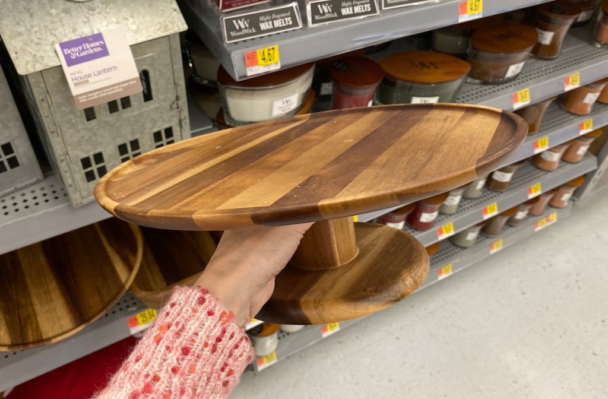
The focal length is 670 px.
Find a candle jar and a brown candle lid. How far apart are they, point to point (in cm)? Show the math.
Candle jar: pixel (265, 94), depth ≈ 97.6 cm
Brown candle lid: pixel (266, 78), depth ≈ 97.6 cm
Offset in the image plane ≈ 2.4 cm
Depth offset = 97.6 - 97.6 = 0.0 cm
Total distance = √(offset in the image plane² + depth offset²) = √(2.4² + 0.0²) = 2.4 cm
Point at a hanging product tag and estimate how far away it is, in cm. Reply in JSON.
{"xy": [99, 67], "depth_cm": 77.4}
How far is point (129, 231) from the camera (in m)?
1.089
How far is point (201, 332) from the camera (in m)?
0.652
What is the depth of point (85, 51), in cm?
76.2
